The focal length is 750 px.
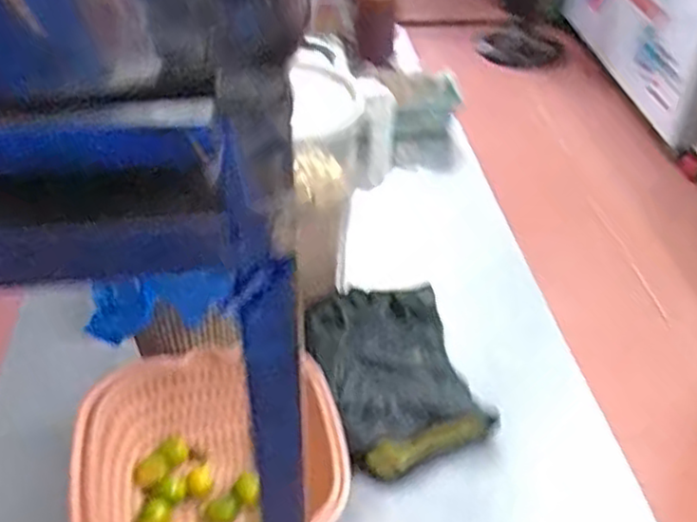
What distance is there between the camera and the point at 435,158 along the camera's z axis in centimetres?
118.3

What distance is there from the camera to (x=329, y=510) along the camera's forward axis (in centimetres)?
55.8

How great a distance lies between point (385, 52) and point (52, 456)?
32.28 inches

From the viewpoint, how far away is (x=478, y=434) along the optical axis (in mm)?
708

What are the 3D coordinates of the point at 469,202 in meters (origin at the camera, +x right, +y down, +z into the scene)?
(0.172, -0.083, 1.057)

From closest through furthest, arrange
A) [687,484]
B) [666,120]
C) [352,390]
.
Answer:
[352,390]
[687,484]
[666,120]

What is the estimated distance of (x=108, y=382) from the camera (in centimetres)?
64.8

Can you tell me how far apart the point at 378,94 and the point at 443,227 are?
1.071 feet

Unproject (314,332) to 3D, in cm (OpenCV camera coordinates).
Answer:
(-3.6, 7.7, 79.7)

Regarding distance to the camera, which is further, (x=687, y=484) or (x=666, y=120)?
(x=666, y=120)

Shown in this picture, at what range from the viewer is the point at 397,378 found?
763 millimetres

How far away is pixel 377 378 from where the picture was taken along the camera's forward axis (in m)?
0.760

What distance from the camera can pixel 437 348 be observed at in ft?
2.590

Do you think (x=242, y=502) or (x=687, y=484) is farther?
(x=687, y=484)

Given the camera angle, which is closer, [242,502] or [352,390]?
[242,502]

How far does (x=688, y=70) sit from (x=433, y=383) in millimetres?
2049

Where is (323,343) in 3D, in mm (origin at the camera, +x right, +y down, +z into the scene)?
(-27, 87, 787)

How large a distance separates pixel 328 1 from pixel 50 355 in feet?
2.255

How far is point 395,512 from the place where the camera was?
667mm

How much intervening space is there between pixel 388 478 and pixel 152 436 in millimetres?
218

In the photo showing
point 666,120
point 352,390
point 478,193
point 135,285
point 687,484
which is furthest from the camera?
point 666,120

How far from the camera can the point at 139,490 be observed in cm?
64.5

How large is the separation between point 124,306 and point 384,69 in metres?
0.655
